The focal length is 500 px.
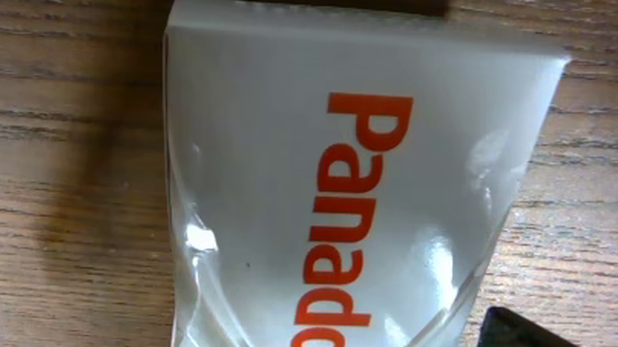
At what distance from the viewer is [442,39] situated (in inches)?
2.71

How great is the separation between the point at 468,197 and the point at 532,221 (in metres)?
0.047

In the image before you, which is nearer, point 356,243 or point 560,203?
point 356,243

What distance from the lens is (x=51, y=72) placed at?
0.282 ft

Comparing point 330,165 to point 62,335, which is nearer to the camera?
point 330,165

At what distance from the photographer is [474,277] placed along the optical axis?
85 millimetres

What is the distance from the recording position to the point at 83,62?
8.6 centimetres

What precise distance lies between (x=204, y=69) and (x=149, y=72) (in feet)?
0.095

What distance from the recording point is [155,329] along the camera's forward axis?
0.115m

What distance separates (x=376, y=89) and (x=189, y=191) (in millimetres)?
30

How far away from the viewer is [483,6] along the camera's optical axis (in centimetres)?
9.4

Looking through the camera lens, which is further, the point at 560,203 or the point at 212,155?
the point at 560,203

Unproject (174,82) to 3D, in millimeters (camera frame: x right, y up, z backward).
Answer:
(-18, 12, -66)

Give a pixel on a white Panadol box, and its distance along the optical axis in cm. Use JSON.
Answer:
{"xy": [355, 208], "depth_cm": 7.5}

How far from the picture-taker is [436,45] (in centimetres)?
6.8

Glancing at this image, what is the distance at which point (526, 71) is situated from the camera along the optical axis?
0.072 metres

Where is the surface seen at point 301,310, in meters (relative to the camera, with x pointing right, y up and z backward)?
(-0.001, -0.022, -0.081)

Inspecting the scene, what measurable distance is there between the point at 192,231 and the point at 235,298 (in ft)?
0.045
